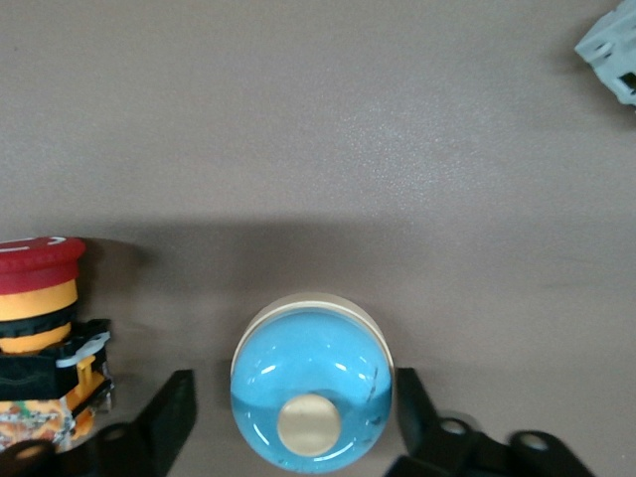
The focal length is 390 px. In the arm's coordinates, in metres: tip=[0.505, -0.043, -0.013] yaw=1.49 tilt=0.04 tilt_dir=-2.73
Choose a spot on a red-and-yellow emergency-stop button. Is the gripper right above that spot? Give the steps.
Red-and-yellow emergency-stop button: at (40, 328)
Going straight down, the gripper lands at: (294, 380)
Error right in the picture ≈ -0.085 m
Error up in the picture ≈ 0.032 m
Picture right, in the arm's axes = (cos(yaw), sin(yaw)) = (cos(1.49), sin(1.49)) = (0.081, 0.997)
Picture up, in the arm's axes = (-sin(yaw), cos(yaw)) = (-0.997, 0.081)
Move = error right × picture right + error up × picture up = -0.085 × (0.081, 0.997) + 0.032 × (-0.997, 0.081) = (-0.039, -0.082) m
Target = tip + move = (0.505, -0.043) + (-0.039, -0.082) = (0.466, -0.125) m
Distance to move = √((-0.039)² + (-0.082)²) = 0.091 m
Lined up (within 0.02 m)? 0.091 ≥ 0.02, so no
